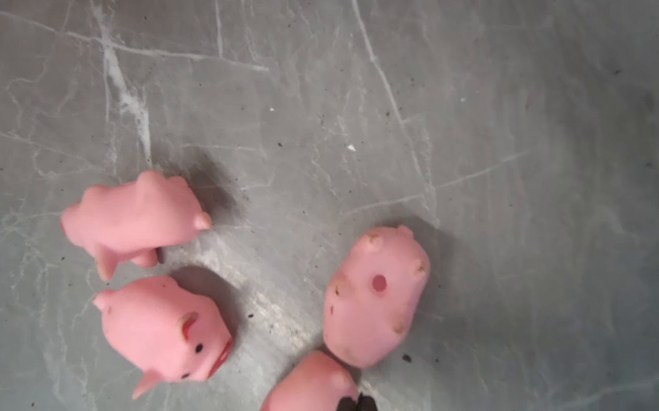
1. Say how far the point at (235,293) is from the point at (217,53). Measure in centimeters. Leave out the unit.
9.4
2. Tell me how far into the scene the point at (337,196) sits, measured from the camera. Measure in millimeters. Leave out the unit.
136
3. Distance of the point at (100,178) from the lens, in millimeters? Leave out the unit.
155
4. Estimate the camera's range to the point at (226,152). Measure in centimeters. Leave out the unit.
14.5
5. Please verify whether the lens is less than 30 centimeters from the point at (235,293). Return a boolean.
True
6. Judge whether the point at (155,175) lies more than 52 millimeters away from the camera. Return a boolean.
True
